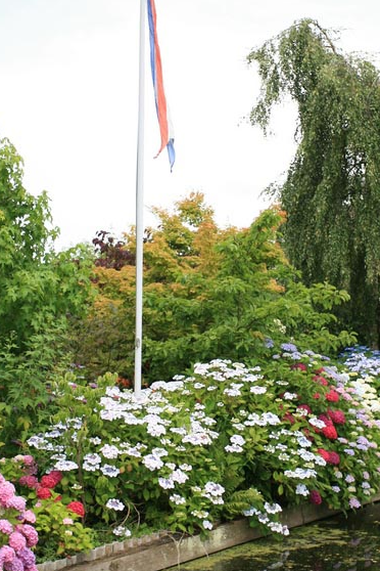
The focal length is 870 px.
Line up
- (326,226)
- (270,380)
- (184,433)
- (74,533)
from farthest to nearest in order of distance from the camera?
(326,226) → (270,380) → (184,433) → (74,533)

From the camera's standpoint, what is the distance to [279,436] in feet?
23.5

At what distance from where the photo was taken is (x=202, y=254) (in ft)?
34.1

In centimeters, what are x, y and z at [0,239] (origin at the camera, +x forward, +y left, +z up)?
(688, 150, 36)

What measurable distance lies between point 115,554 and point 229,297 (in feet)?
11.7

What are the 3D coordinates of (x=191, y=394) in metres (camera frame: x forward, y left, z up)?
(7.53, -0.01, -0.94)

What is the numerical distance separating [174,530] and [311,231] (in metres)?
6.21

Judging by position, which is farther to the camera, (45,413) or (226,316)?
(226,316)

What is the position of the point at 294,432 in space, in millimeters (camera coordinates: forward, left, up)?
(7248, -871, -1218)

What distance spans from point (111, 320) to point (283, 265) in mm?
2010

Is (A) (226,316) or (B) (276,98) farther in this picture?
(B) (276,98)

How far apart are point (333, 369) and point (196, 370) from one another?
166cm

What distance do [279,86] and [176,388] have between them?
5.85 meters

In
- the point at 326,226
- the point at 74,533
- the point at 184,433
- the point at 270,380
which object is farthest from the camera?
the point at 326,226

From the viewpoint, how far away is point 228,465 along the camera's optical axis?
6.80 metres

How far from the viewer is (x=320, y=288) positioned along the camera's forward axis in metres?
9.58

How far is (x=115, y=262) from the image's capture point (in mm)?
12683

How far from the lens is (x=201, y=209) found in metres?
11.5

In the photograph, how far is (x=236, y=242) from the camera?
8899mm

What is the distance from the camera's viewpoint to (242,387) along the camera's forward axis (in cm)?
759

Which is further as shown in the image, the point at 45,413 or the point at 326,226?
the point at 326,226

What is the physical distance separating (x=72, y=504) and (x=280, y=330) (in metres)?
3.90

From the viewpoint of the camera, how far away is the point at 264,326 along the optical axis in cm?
870
